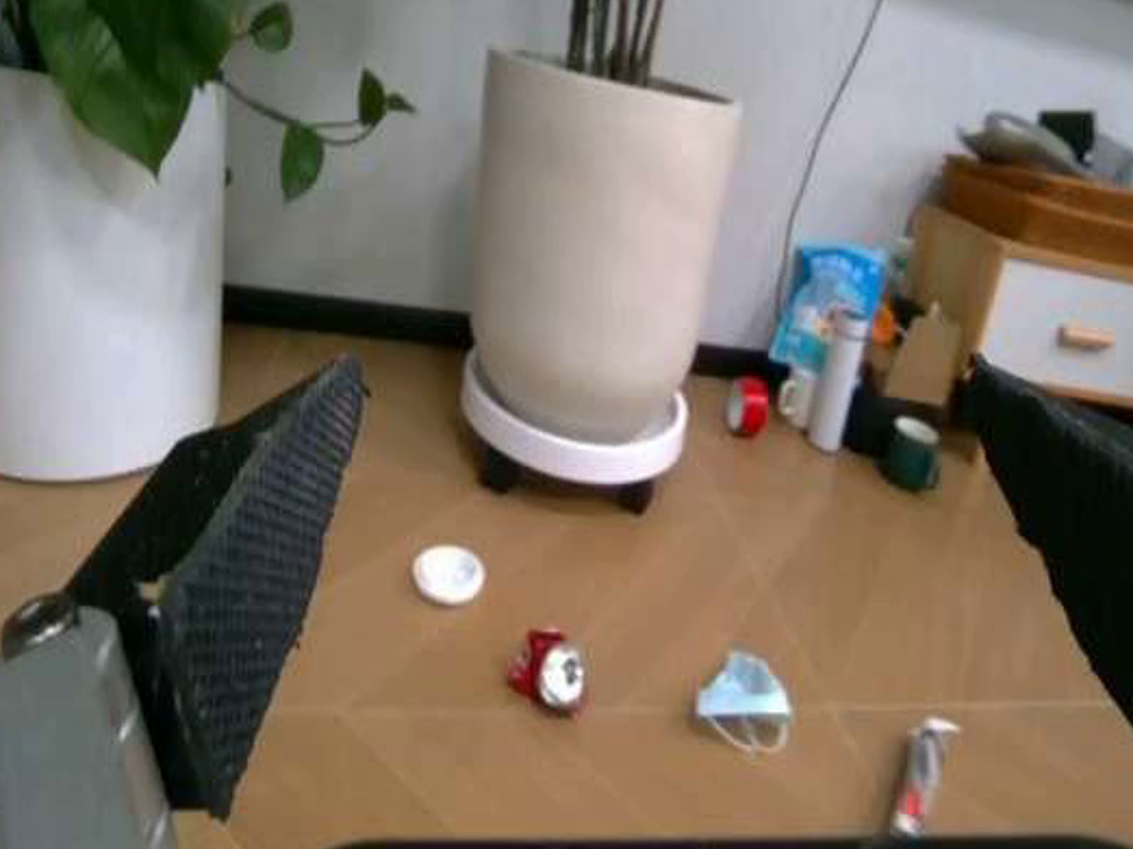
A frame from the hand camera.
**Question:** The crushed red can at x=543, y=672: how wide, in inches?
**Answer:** 3.3 inches

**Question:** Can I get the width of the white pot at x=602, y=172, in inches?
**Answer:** 14.0 inches

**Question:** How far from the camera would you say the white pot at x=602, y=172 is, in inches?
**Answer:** 37.3 inches

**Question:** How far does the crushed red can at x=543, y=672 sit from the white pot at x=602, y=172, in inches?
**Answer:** 19.2 inches

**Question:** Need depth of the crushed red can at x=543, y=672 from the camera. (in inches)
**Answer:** 30.8 inches

